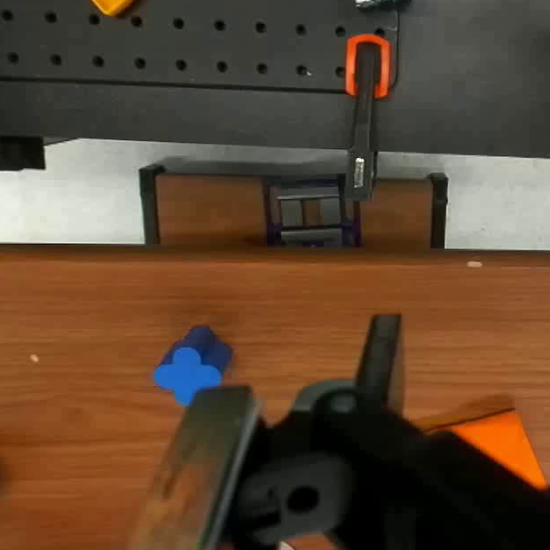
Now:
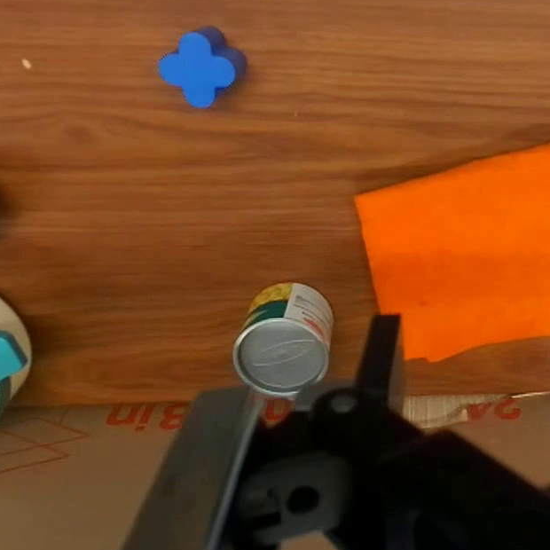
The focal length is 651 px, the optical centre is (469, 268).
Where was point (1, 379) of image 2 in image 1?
out of view
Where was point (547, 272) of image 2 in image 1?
hidden
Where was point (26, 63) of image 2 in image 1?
[33, 357]
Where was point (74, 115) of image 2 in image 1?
[73, 399]
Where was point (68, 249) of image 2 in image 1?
[54, 512]
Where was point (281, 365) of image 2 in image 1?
out of view
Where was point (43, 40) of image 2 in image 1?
[51, 339]
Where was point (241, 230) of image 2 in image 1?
hidden
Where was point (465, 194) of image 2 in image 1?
hidden
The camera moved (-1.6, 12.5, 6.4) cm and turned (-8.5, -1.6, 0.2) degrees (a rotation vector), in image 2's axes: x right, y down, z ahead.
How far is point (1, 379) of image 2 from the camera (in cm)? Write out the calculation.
Match in image 1: out of view, so can't triangulate
Depth by eye ~ 44.1 cm
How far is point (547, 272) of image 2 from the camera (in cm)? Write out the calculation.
Match in image 1: hidden, so can't triangulate
Depth by eye ~ 50.3 cm
